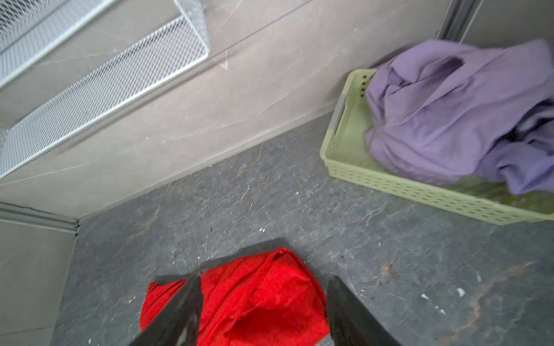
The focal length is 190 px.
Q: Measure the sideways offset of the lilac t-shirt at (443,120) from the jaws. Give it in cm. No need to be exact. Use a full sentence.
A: Lining my fingers up with the lilac t-shirt at (443,120) takes a sideways move of 28 centimeters right.
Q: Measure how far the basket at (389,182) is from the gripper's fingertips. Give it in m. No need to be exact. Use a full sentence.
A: From the end effector fingertips to the basket at (389,182) it is 0.31 meters.
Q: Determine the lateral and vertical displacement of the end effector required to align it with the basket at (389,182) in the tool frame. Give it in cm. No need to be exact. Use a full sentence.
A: The sideways and vertical offset from the gripper's axis to the basket at (389,182) is 21 centimeters right and 7 centimeters down.
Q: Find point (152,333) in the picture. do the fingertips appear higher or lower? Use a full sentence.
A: The fingertips are higher in the picture.
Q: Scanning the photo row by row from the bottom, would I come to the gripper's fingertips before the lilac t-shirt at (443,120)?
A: Yes.
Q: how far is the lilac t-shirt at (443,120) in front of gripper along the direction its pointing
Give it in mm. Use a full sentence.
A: Ignoring sideways offset, the lilac t-shirt at (443,120) is ahead of the fingertips along the tool axis by 239 millimeters.
